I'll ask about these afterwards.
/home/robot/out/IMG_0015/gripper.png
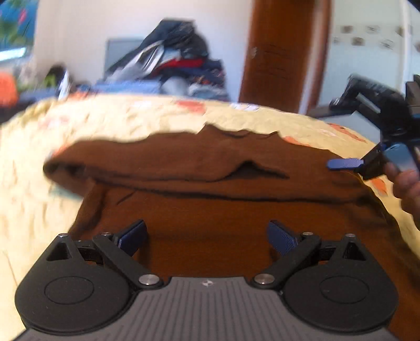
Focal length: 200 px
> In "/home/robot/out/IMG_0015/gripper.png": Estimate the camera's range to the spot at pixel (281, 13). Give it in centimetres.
171
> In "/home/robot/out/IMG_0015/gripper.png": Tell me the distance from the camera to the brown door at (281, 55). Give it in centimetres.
203
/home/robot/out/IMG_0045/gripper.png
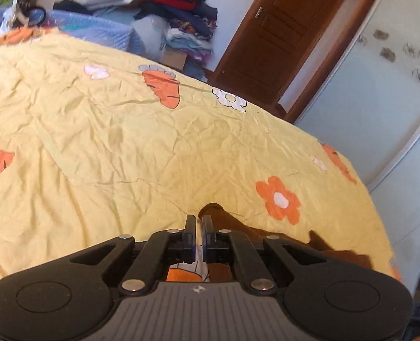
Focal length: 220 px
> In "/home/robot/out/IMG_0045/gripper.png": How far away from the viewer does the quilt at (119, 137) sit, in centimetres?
28
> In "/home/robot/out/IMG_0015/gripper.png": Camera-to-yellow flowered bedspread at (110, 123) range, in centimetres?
36
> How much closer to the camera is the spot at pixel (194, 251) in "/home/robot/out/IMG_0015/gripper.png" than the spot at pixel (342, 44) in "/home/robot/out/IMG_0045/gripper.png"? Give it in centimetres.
92
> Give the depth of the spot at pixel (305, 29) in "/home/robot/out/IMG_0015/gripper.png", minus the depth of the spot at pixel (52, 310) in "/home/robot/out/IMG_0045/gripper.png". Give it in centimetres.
177
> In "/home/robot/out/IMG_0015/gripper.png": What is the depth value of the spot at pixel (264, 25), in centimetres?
181
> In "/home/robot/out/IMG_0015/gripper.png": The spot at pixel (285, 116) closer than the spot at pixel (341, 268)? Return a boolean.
false
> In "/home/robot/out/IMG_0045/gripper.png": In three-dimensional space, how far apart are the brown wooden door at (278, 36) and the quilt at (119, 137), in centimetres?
237
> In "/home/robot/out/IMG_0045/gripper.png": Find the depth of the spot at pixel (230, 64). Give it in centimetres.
218
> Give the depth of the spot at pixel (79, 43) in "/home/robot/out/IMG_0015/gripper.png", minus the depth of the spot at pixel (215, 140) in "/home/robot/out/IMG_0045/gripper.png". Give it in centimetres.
136
